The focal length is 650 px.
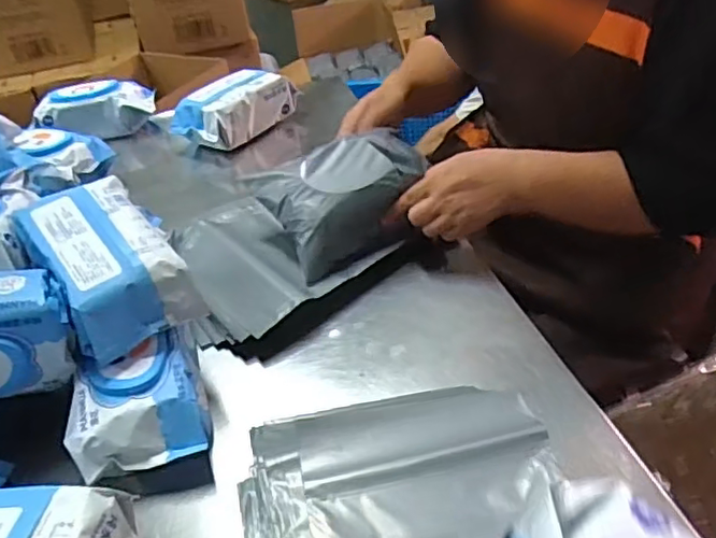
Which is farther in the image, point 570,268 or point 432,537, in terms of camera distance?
point 570,268

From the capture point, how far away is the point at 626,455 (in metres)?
0.519

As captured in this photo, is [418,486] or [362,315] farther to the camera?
[362,315]

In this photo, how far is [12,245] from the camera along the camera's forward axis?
59.9 centimetres

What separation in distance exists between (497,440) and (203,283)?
38.3 cm

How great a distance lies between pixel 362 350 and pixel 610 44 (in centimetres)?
41.8

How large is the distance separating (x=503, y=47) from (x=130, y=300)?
1.832 feet

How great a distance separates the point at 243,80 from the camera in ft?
3.310

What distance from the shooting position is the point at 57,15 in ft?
6.388

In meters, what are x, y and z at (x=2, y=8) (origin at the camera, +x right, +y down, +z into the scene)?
(-1.005, -0.737, 1.848)

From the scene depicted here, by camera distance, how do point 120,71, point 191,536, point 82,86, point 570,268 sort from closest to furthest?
point 191,536
point 570,268
point 82,86
point 120,71

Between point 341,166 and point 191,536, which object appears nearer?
point 191,536

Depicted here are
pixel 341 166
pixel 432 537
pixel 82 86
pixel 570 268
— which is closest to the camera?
pixel 432 537

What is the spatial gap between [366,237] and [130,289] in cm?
26.3

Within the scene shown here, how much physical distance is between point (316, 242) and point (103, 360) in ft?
0.793

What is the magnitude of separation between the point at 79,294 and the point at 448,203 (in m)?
0.369

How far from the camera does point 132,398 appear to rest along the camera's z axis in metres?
0.538

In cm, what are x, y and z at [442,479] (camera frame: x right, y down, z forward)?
(5.9, 14.7, 45.8)

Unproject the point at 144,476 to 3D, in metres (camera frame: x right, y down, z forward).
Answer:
(-0.183, 0.178, 0.562)

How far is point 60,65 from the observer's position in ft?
6.505

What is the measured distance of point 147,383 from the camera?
1.803ft

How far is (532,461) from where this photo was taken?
0.460 m

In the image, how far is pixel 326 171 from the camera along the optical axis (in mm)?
707
